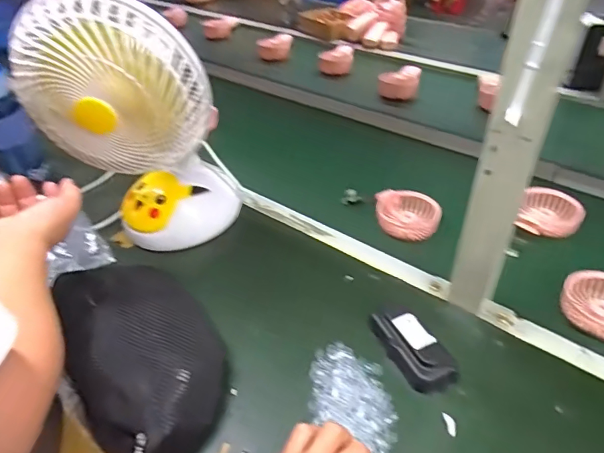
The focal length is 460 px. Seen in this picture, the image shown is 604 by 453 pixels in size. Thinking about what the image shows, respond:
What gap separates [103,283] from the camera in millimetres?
498

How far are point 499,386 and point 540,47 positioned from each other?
12.46 inches

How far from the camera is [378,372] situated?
47.5cm

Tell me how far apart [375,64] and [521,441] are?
3.530 feet

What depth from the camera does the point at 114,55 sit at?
0.454 meters

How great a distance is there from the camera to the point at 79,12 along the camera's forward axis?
44.8 cm

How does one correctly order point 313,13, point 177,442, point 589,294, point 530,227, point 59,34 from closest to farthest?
point 177,442, point 59,34, point 589,294, point 530,227, point 313,13

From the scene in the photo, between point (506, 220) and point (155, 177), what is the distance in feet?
1.553

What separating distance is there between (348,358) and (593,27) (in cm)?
97.1

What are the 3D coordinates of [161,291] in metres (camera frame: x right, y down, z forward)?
(-0.155, 0.071, 0.506)

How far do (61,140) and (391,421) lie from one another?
18.62 inches

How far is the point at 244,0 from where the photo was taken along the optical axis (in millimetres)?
2238

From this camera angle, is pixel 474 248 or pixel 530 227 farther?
pixel 530 227

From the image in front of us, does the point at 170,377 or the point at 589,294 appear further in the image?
the point at 589,294

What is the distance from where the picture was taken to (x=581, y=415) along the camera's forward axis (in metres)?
0.432

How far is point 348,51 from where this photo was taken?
4.150ft

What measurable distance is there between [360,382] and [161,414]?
192 mm

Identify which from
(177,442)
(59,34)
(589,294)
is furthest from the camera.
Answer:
(589,294)

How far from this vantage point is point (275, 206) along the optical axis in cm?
73.4

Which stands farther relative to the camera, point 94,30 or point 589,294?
point 589,294

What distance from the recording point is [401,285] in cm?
56.6

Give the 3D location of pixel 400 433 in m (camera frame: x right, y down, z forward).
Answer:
(0.091, 0.192, 0.426)

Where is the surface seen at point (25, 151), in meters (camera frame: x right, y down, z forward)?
(-0.433, -0.118, 0.717)
